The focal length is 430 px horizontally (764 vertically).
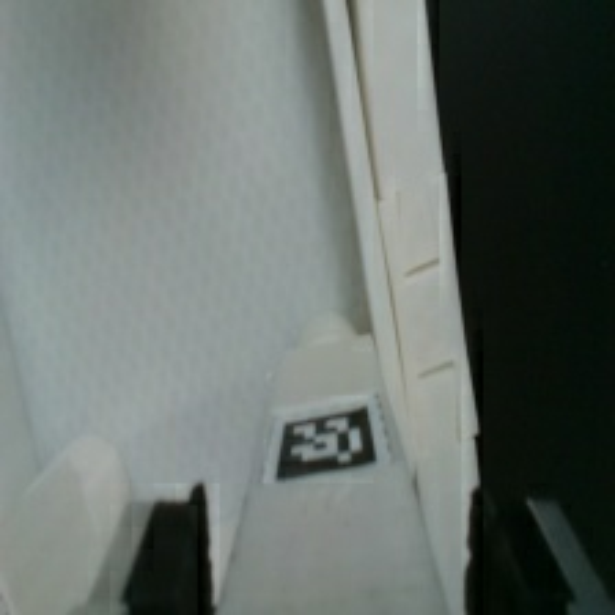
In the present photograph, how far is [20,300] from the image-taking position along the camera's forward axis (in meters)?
0.173

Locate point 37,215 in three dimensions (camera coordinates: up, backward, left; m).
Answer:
(0.019, -0.170, 0.107)

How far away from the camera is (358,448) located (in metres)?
0.080

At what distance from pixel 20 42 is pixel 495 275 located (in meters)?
0.188

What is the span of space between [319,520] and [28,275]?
0.510ft

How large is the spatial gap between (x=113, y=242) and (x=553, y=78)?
17.0 cm

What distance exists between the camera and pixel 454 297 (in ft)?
0.464

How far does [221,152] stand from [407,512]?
0.119m

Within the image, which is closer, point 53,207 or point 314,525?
point 314,525

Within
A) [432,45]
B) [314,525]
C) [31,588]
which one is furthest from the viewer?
[432,45]

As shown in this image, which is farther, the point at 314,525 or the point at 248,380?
the point at 248,380

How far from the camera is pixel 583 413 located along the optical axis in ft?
0.562

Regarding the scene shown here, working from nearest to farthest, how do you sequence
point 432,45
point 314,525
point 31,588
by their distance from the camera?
point 314,525 < point 31,588 < point 432,45

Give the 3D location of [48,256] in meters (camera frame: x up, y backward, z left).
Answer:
(0.010, -0.171, 0.104)

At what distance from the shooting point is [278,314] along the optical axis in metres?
0.170

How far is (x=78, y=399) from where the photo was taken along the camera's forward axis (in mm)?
176

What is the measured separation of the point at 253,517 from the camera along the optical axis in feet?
0.244

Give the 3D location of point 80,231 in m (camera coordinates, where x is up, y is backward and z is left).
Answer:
(0.015, -0.170, 0.090)

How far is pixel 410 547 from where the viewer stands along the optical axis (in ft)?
0.210

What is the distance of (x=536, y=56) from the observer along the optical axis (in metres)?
0.160

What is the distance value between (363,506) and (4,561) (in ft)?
0.352

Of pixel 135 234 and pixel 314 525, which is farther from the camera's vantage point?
pixel 135 234
